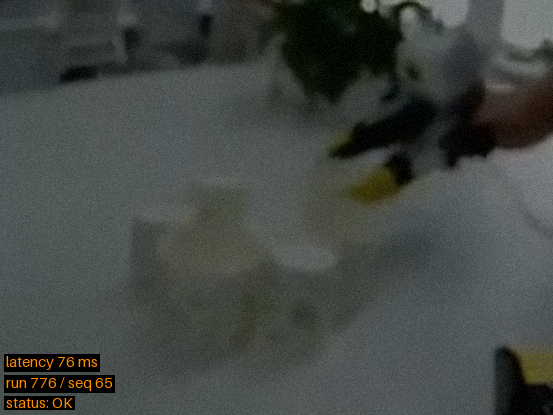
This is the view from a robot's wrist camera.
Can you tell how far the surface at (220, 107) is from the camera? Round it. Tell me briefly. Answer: Maybe 94 centimeters.
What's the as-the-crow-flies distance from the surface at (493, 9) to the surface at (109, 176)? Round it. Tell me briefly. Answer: 536 centimeters
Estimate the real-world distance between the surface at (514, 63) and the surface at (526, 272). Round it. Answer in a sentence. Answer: I'd say 332 centimeters.
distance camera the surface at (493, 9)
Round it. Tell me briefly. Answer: 449 centimeters from the camera.
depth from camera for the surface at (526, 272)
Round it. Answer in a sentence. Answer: I'd say 46 centimeters.
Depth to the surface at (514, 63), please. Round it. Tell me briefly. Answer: Estimated at 309 centimeters.
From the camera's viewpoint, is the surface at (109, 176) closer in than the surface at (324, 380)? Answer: no
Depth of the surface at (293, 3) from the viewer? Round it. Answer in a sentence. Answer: It's about 83 centimeters away.
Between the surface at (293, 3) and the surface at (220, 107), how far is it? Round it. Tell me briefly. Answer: Roughly 27 centimeters.
